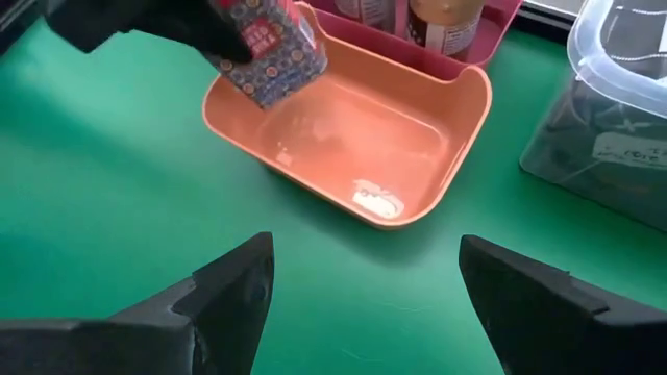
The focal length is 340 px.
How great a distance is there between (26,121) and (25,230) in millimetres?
147

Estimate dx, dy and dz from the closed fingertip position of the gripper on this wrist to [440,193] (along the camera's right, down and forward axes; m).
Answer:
(0.066, -0.015, 0.135)

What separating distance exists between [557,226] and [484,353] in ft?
0.41

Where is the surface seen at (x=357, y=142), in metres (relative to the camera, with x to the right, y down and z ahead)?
(0.023, -0.047, 0.339)

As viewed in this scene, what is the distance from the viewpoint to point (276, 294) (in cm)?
30.0

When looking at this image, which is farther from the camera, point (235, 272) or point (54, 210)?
point (54, 210)

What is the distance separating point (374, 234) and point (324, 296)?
70 mm

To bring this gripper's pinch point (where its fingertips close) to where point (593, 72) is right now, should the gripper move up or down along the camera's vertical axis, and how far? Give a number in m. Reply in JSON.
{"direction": "up", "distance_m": 0.081}

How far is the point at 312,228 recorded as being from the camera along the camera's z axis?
1.039ft

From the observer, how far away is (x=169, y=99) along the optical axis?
0.40 metres

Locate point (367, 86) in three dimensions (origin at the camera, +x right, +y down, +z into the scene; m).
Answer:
(0.034, -0.107, 0.353)

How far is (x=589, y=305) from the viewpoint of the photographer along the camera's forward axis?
6.1cm

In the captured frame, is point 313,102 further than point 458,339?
Yes

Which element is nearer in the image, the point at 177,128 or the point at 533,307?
the point at 533,307

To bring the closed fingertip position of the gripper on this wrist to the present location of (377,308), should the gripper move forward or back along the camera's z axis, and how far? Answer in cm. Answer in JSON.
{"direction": "forward", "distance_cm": 17.5}

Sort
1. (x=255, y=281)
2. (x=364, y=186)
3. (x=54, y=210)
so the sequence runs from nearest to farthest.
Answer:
(x=255, y=281), (x=364, y=186), (x=54, y=210)

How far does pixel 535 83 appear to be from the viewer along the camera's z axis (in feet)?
1.10

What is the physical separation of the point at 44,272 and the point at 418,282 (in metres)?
0.37

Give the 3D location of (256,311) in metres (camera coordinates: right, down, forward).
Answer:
(-0.020, 0.032, 0.088)

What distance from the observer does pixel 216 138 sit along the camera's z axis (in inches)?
14.44

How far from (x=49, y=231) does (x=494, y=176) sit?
1.489 ft

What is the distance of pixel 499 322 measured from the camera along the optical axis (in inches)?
3.33

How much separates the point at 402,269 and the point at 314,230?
8.7cm

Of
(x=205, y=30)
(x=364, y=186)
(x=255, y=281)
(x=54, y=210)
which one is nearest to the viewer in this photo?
(x=255, y=281)

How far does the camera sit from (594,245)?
27.7cm

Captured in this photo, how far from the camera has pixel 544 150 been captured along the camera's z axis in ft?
0.88

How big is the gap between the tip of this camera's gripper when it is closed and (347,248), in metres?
0.20
